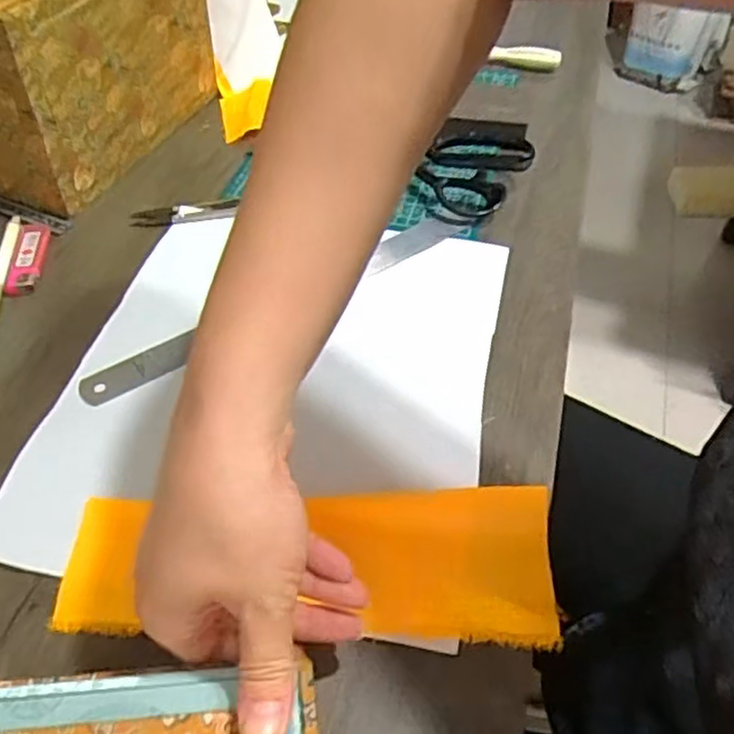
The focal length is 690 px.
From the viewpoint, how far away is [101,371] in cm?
44.9

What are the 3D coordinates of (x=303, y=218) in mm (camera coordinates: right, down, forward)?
(-22, -51, 240)

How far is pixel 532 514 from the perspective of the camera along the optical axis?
37.3cm

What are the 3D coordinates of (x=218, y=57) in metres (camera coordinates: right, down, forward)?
(-0.150, -0.312, 0.690)

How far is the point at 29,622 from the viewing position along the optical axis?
33.8 cm

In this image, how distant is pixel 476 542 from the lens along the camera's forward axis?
0.369 m

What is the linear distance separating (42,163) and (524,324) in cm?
38.9

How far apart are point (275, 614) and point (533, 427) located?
23.1 cm

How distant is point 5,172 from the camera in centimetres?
55.7

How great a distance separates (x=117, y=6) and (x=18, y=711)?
0.512 m

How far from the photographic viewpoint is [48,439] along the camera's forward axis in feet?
1.358

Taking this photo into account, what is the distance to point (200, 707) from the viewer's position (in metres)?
0.265

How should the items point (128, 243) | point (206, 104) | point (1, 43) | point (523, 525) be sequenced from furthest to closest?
point (206, 104) → point (128, 243) → point (1, 43) → point (523, 525)

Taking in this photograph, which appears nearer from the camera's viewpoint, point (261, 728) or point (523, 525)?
point (261, 728)

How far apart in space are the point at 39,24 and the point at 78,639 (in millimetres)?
413

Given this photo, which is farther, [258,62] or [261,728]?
[258,62]

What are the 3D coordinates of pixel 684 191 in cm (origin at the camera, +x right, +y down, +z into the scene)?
(67.1, -37.3, 154.1)

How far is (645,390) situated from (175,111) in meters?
1.121

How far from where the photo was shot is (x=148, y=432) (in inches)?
16.50

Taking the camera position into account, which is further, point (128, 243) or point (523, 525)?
point (128, 243)

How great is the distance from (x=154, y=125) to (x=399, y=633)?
49.7cm

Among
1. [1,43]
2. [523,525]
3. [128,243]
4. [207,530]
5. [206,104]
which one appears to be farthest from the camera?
[206,104]

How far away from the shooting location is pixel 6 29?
45.3cm
